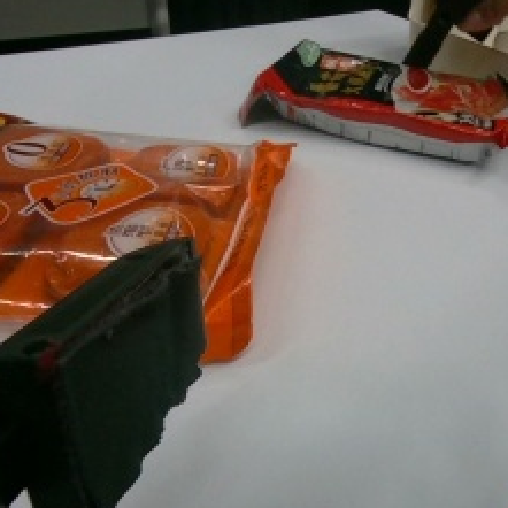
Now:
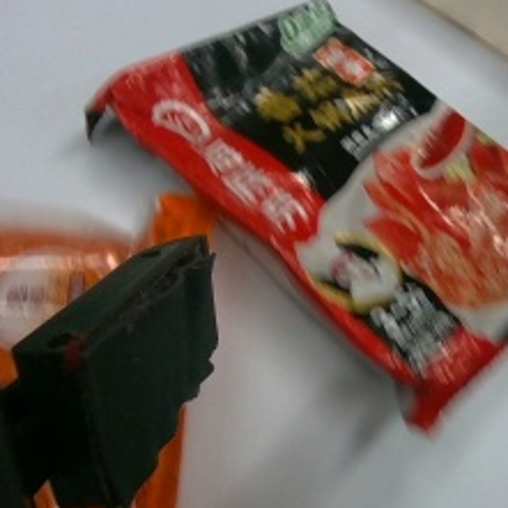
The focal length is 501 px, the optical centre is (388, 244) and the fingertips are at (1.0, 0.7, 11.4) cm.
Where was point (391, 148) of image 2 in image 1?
[397, 86]
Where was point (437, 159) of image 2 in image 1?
[423, 86]
